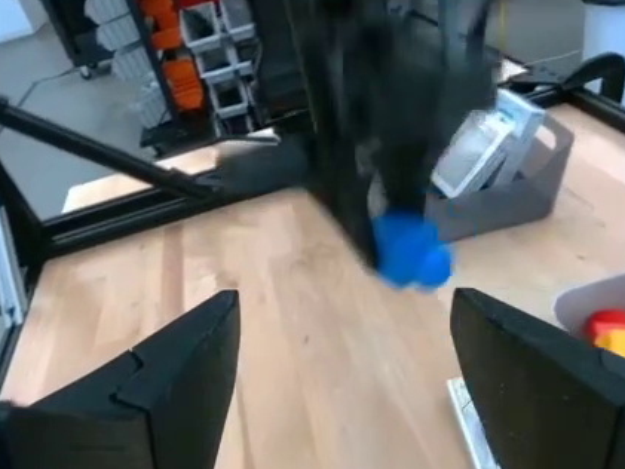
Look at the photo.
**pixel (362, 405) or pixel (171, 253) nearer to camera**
pixel (362, 405)

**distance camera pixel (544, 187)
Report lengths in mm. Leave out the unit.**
467

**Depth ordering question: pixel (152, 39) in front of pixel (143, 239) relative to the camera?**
no

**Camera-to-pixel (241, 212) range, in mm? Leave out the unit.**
603

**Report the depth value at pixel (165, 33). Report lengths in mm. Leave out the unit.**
2365

